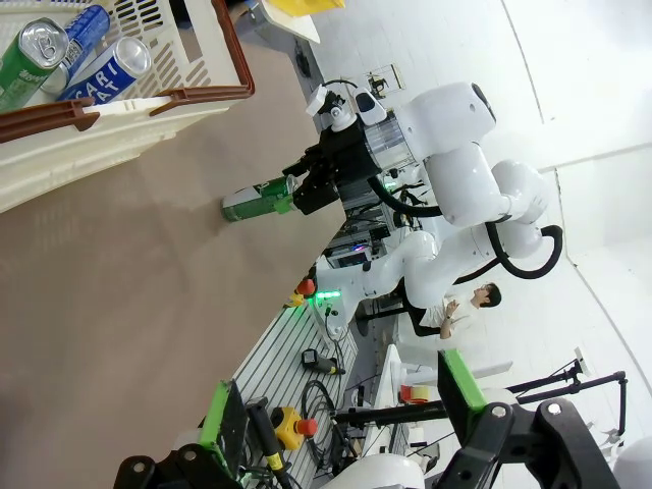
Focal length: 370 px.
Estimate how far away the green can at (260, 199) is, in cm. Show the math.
Actual span ≈ 5.2 cm
Edge pixels: (257, 184), (264, 213)
Span in the image = sqrt((264 - 257)^2 + (213 - 184)^2) = 30 px
Depth = focal length * actual span / span in the image = 370 * 5.2 / 30 = 64.1 cm
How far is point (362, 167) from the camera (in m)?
0.489
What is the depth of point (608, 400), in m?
2.075
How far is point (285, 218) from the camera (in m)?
0.942
